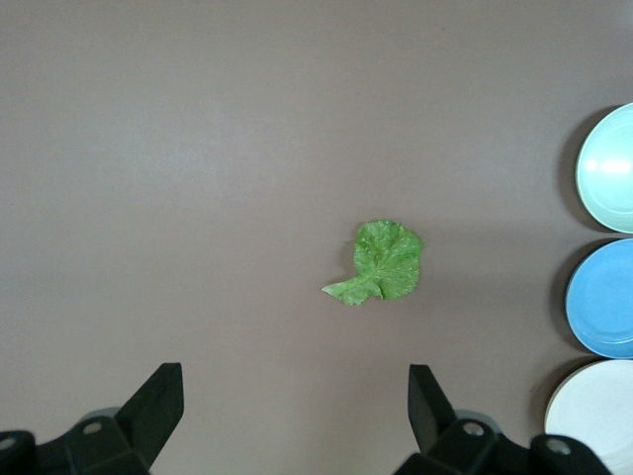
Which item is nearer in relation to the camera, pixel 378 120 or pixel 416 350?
pixel 378 120

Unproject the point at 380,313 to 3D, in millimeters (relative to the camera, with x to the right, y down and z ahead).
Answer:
(100, 118, 632)

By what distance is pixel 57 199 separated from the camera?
60.3cm

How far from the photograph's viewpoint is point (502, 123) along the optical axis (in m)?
0.591

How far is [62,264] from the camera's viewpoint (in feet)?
2.027

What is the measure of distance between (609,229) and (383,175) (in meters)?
0.379

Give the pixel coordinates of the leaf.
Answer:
(378, 263)

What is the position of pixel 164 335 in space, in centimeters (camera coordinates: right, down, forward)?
(-25.8, 15.7, 63.6)

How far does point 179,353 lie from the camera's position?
2.100 ft

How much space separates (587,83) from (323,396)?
651 millimetres

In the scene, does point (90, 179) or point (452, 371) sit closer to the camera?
point (90, 179)

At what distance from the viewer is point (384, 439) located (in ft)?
2.179

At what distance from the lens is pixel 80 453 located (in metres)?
0.094

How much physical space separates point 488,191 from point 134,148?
560mm

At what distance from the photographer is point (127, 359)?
0.641m

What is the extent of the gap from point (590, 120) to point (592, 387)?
441 millimetres

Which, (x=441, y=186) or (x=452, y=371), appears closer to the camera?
(x=441, y=186)

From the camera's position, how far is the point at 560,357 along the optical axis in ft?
2.114
